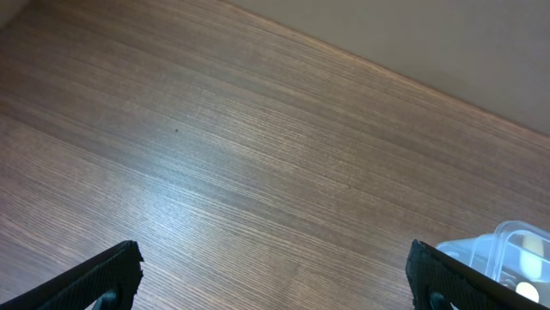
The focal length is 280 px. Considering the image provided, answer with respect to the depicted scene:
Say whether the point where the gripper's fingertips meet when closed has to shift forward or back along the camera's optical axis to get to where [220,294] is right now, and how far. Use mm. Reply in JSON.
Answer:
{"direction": "forward", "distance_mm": 184}

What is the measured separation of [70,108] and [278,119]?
25.5cm

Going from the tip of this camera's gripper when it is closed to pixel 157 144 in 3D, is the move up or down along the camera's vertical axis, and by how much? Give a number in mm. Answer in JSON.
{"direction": "up", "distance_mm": 47}

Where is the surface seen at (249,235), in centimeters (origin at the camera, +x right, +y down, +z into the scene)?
(-2.9, 8.6, 30.1)

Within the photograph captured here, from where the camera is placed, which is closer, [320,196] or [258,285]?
[258,285]

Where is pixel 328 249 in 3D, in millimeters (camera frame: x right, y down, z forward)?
(56, 101, 301)

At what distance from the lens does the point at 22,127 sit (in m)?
0.325

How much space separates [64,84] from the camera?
1.140ft

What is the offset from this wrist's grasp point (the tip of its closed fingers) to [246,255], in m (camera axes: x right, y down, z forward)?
(-0.031, 0.071, 0.198)

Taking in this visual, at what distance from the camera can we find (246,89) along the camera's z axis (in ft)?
1.185

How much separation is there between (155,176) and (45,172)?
0.122 metres

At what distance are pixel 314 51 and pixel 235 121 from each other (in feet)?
0.501

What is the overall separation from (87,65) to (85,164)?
0.139 m

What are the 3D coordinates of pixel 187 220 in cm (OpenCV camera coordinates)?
(-9.6, 7.0, 30.1)

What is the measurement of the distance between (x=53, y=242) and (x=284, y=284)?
242 mm

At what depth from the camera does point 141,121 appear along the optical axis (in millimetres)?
337

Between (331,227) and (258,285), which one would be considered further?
(331,227)

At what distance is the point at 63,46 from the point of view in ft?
1.203

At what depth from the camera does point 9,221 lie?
0.289 meters

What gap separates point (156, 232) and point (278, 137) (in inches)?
6.79

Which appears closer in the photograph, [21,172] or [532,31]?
[532,31]

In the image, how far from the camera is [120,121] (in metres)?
0.335

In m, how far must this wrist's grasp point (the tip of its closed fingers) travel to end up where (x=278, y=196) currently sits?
0.222

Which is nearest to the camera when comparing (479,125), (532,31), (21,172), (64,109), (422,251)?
(422,251)

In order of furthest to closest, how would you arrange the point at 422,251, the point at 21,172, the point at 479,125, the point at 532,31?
the point at 479,125, the point at 21,172, the point at 532,31, the point at 422,251

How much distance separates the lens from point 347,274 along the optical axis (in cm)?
29.3

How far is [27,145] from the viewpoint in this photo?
31.8 centimetres
